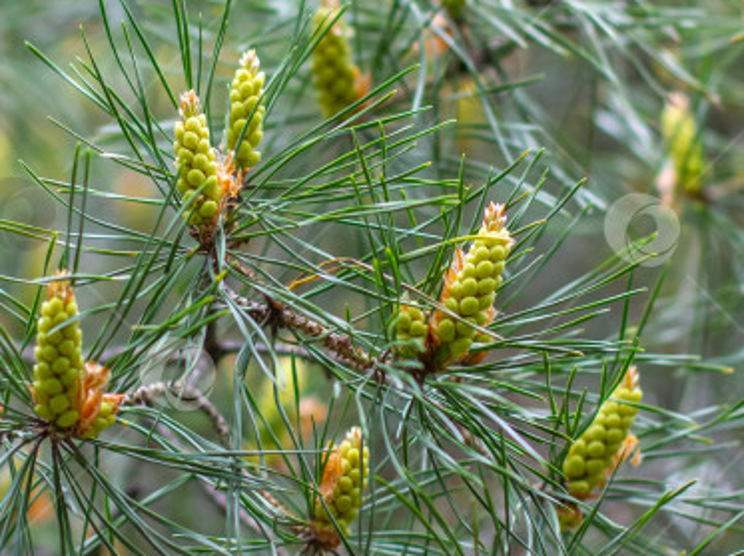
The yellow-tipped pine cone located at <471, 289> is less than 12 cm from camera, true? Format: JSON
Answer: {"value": false}
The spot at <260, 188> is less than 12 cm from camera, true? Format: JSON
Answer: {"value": false}
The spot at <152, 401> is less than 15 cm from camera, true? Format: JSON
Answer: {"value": false}
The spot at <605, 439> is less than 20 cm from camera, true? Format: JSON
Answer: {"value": false}
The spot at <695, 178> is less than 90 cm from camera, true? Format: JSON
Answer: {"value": true}
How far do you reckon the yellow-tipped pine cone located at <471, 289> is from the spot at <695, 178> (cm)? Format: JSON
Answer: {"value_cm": 16.2}
